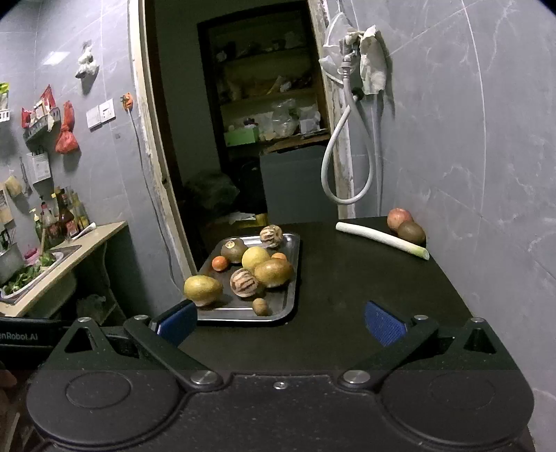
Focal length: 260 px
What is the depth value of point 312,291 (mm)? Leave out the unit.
456
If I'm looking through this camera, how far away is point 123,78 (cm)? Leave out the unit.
79.4
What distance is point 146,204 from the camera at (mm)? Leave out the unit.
1036
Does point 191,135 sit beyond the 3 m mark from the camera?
no
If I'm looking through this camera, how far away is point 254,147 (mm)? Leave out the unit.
2148
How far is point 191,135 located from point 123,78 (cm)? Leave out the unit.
124.4
